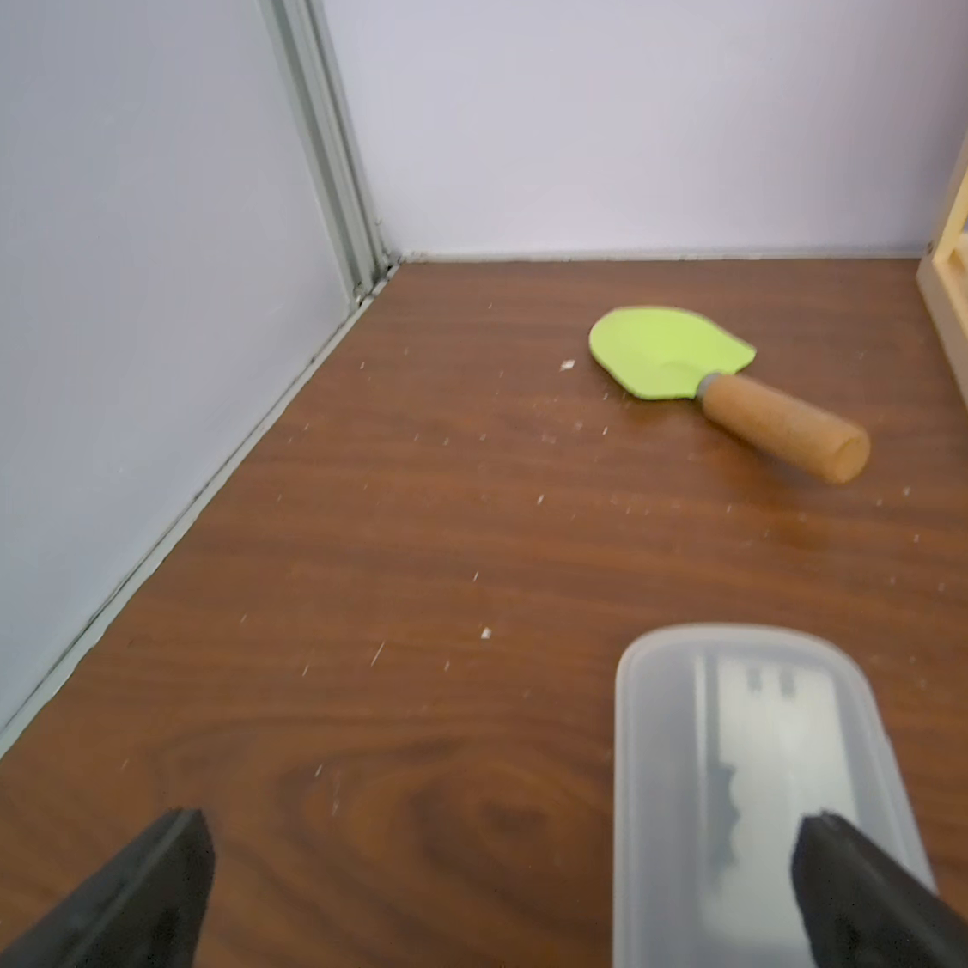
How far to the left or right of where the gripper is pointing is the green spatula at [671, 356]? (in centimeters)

I'd say 9.3 centimeters right.

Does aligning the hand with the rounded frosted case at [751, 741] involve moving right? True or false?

True.

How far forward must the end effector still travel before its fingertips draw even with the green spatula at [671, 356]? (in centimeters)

Around 25.8 centimeters forward.

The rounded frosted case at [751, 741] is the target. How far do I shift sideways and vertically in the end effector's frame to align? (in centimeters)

The gripper should go 7.5 centimeters right and 5.7 centimeters down.

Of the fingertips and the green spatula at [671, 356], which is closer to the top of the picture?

The green spatula at [671, 356] is nearer the top of the picture than the fingertips.

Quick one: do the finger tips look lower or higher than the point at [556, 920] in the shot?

The finger tips are higher in the shot.

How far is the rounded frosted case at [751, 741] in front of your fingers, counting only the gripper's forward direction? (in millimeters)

63 millimeters forward.

